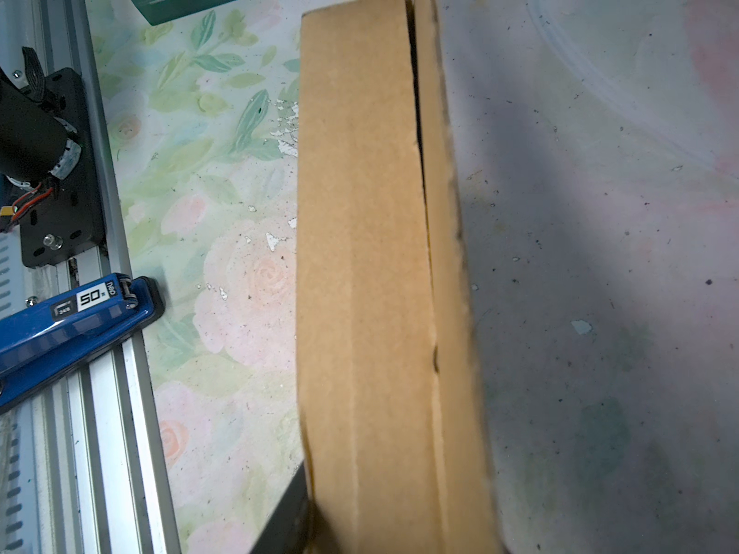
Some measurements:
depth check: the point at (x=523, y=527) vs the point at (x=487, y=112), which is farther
The point at (x=487, y=112).
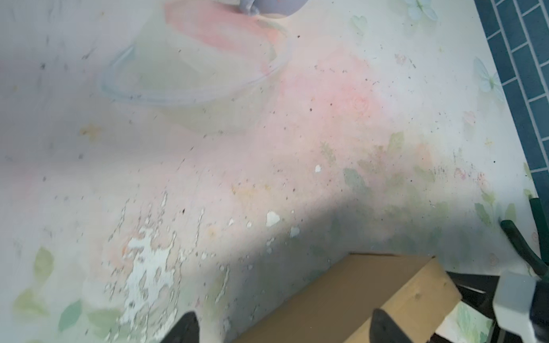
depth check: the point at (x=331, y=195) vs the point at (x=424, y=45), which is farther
The point at (x=424, y=45).
